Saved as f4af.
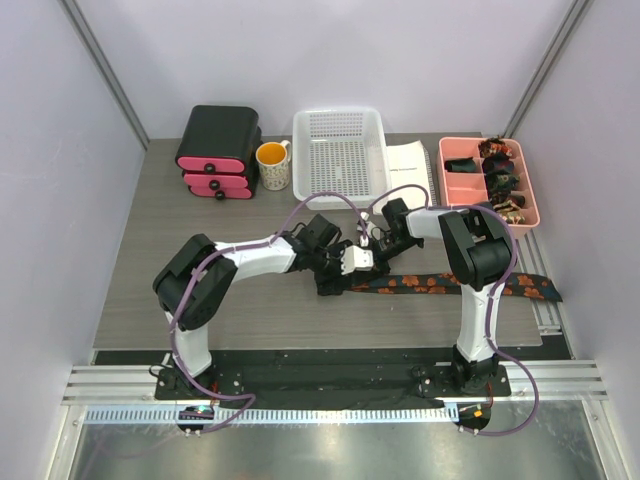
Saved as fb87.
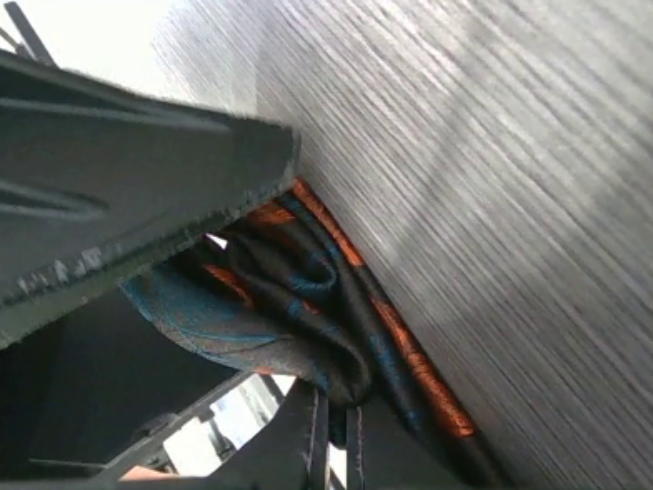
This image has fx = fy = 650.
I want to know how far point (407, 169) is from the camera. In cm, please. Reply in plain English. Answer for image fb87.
Somewhere near 10.0 cm.
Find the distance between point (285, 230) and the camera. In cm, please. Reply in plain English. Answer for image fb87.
It's roughly 14.1 cm from the lens.
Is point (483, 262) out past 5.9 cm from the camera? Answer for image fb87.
yes
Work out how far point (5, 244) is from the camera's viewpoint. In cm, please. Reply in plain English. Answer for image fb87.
Point (5, 244) sits about 10.2 cm away.
